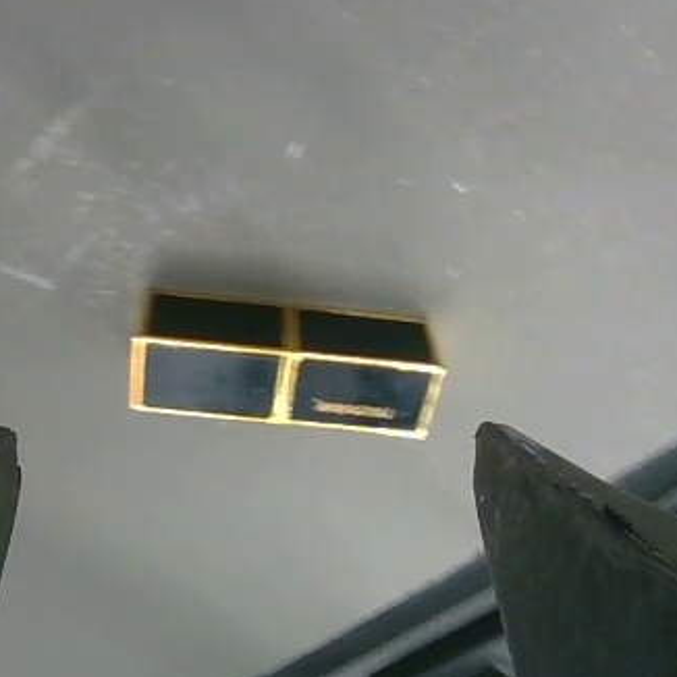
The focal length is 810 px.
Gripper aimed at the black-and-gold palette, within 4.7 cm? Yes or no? yes
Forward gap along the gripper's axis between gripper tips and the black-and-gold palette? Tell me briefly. Looks like 4.0 cm.
